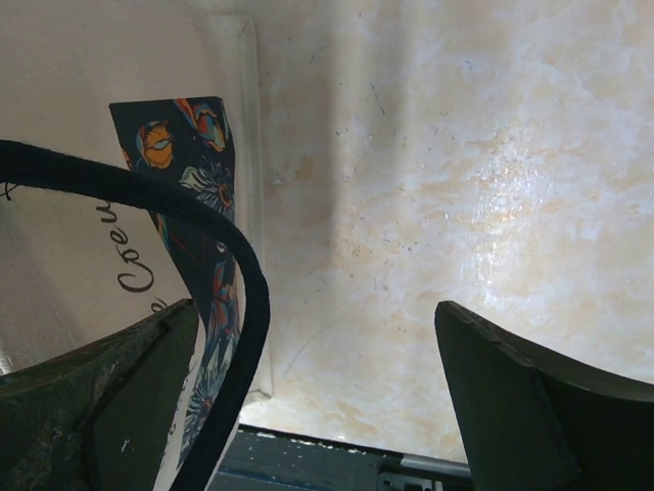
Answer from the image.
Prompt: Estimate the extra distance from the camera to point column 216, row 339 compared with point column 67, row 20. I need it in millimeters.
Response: 72

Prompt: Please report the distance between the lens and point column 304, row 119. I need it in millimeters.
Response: 308

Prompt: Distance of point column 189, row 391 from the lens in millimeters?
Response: 207

